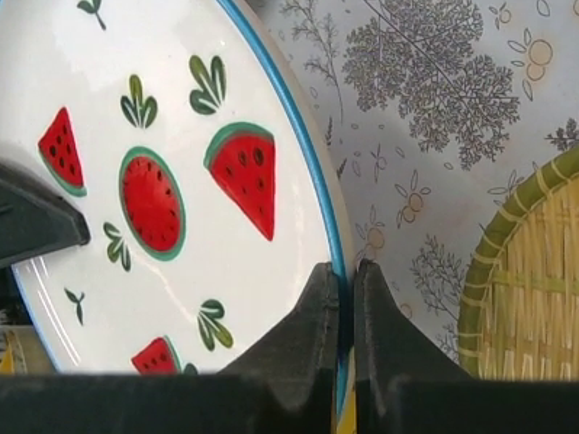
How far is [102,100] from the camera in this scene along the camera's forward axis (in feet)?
0.71

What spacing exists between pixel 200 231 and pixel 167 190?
0.02m

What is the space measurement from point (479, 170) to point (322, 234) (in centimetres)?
12.8

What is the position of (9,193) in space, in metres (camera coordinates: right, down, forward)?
(-0.118, -0.010, 0.256)

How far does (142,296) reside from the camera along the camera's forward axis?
0.23 m

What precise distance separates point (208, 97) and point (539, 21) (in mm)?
140

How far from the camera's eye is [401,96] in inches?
11.31

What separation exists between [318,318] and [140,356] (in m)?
0.15

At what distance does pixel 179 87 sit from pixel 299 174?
0.183 ft

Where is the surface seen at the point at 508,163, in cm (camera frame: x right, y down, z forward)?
(9.5, -2.3, 23.8)

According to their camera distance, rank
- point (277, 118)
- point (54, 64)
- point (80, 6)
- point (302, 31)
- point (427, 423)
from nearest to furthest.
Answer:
point (427, 423) < point (277, 118) < point (80, 6) < point (54, 64) < point (302, 31)

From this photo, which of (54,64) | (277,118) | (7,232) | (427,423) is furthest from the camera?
(7,232)

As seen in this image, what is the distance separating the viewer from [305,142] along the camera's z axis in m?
0.13

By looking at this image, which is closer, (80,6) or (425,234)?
(80,6)

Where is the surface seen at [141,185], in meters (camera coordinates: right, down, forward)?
(-0.053, -0.012, 0.214)

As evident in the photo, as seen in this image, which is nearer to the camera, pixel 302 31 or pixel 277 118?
pixel 277 118

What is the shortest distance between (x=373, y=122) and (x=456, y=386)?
281mm

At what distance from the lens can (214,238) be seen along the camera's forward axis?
0.19 meters

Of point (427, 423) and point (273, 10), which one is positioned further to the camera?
point (273, 10)

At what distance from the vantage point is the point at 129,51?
19.6cm

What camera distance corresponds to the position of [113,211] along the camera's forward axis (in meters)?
0.23

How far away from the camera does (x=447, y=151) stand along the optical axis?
26.5 centimetres

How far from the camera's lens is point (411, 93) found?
281 mm
